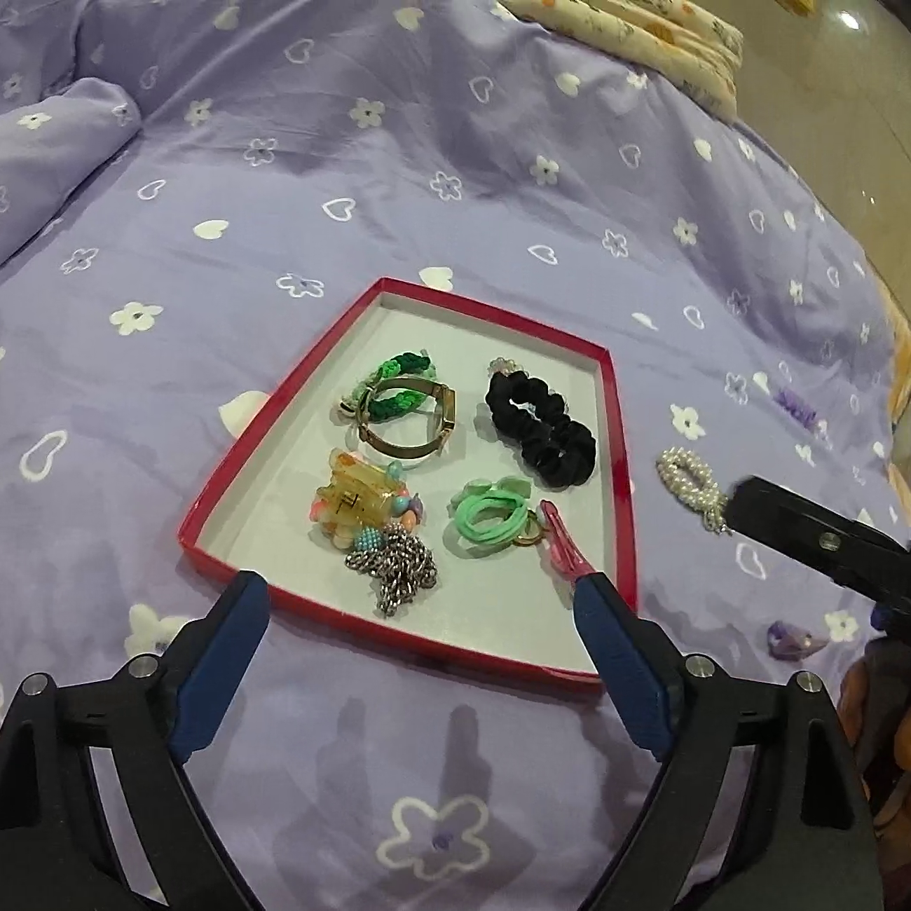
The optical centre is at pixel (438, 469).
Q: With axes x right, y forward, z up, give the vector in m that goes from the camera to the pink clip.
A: (0.077, 0.213, -0.051)
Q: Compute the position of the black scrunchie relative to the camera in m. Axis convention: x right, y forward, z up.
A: (0.092, 0.277, 0.009)
